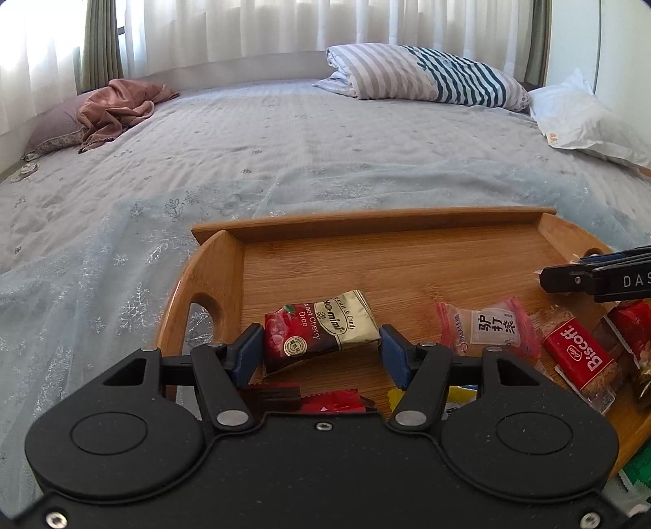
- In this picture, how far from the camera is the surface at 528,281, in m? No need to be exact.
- roughly 0.21 meters
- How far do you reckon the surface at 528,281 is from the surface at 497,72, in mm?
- roughly 1320 millimeters
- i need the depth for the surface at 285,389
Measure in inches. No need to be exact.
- roughly 5 inches
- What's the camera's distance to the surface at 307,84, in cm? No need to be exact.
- roughly 113 centimeters
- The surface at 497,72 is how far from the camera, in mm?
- roughly 1017 millimeters
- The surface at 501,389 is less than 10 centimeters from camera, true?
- yep
